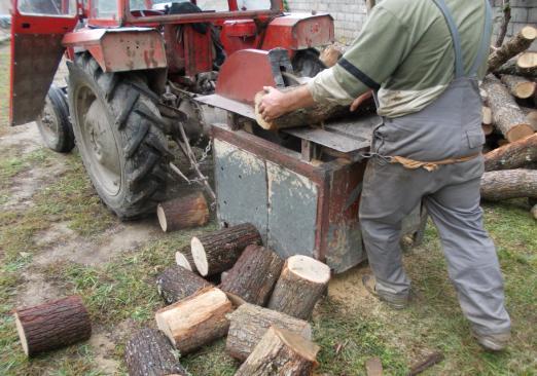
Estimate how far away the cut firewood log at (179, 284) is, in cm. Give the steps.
Edges: (164, 301), (205, 279)
Real size: about 27.1 cm
Apparent size = sqrt((205 - 164)^2 + (301 - 279)^2) = 47 px
Focal length: about 450 px
Depth = focal length * real size / apparent size = 450 * 27.1 / 47 = 259.5 cm
